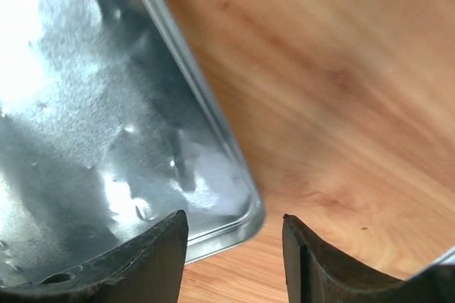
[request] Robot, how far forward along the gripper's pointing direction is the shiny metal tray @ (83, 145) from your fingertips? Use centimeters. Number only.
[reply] 2.2
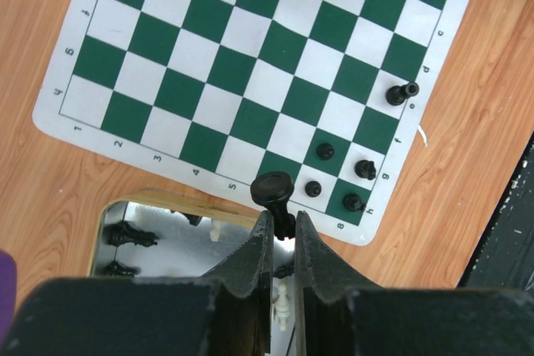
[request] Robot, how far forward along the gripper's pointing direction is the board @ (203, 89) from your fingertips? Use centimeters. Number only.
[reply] 16.9
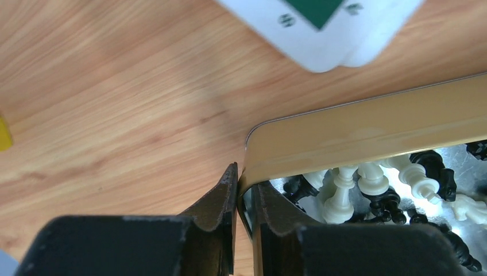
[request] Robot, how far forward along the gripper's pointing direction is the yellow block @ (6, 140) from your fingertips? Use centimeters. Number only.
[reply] 2.9
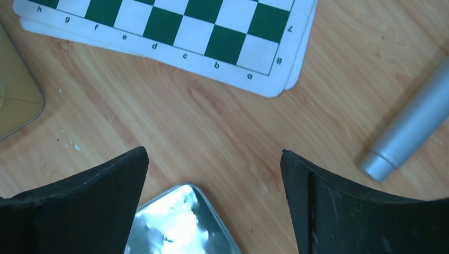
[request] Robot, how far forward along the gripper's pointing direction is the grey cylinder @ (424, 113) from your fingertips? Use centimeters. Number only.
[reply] 6.0
